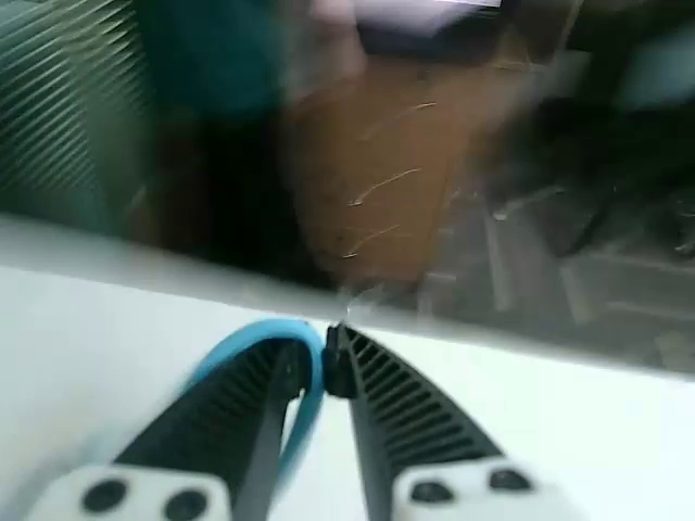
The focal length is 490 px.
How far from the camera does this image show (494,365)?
16.73 inches

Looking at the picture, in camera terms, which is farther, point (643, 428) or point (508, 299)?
point (508, 299)

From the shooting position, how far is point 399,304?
140.5cm

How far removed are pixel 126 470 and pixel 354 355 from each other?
61 mm

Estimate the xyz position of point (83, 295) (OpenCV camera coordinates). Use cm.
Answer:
(-25.3, 4.1, 48.1)

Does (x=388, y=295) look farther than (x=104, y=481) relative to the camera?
Yes

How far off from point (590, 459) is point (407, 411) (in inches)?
13.49

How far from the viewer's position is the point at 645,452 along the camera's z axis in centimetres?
37.4

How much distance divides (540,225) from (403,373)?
1.65 m

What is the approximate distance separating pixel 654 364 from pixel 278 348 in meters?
1.45

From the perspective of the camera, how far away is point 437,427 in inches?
3.81

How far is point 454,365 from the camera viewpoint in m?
0.42

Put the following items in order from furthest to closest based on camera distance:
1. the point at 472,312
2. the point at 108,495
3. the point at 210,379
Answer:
the point at 472,312 → the point at 210,379 → the point at 108,495

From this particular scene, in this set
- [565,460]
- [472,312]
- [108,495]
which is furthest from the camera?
[472,312]

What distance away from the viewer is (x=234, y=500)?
0.08 metres

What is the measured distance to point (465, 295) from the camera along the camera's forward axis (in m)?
1.43

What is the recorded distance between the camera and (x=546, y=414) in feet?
1.30

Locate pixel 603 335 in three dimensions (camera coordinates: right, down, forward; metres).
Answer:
(0.709, 0.224, 1.342)

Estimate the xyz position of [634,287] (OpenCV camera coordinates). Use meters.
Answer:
(0.862, 0.099, 1.456)

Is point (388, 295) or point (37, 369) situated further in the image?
point (388, 295)

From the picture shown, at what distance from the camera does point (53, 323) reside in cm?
45.7

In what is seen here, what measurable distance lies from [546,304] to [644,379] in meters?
1.05

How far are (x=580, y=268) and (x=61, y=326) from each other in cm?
144.0
